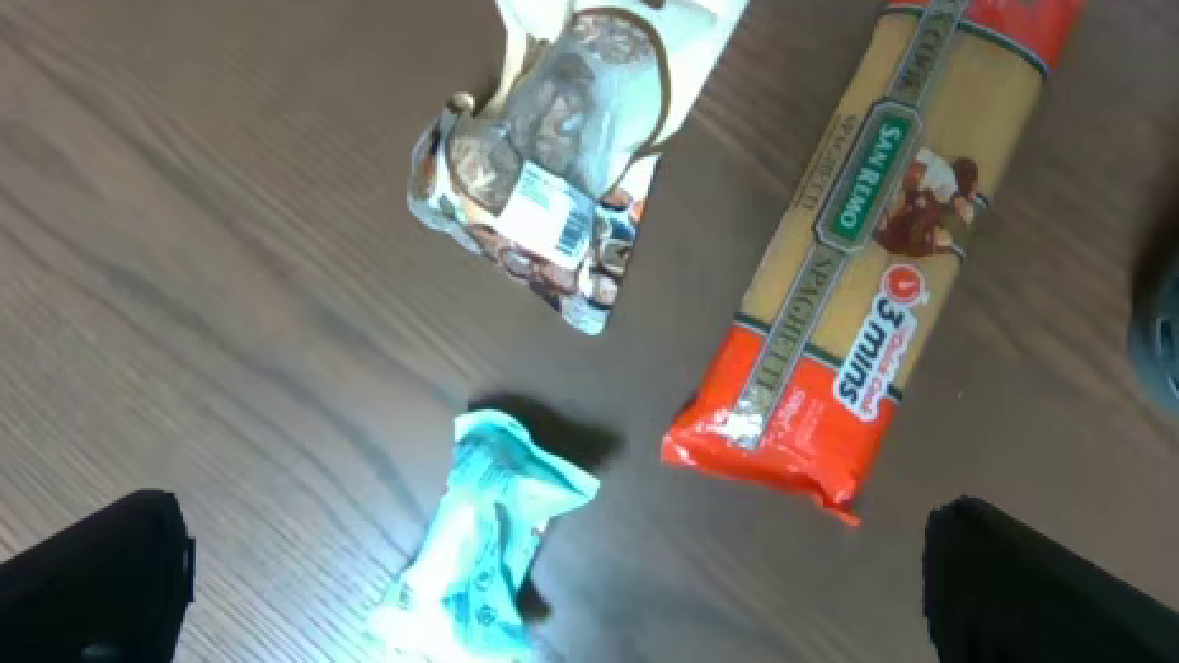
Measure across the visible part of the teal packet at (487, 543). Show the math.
True span ≈ 10.5 cm
Edges: (439, 655), (531, 443)
Span in the image = sqrt((531 - 439)^2 + (655 - 443)^2) = 231 px
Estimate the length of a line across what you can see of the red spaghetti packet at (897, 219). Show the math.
True span ≈ 8.3 cm
Edges: (805, 179), (965, 249)
Span in the image = sqrt((965 - 805)^2 + (249 - 179)^2) = 175 px
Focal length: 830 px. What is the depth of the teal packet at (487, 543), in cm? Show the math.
Depth = focal length * true span / span in the image = 830 * 10.5 / 231 = 37.7 cm
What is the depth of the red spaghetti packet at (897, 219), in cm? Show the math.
Depth = focal length * true span / span in the image = 830 * 8.3 / 175 = 39.4 cm
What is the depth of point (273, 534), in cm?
42.8
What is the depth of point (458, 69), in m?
0.461
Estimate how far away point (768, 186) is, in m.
0.436
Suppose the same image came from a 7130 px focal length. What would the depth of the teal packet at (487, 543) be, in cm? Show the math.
Depth = focal length * true span / span in the image = 7130 * 10.5 / 231 = 324.1 cm
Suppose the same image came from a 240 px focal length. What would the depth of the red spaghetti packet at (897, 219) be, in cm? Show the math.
Depth = focal length * true span / span in the image = 240 * 8.3 / 175 = 11.4 cm
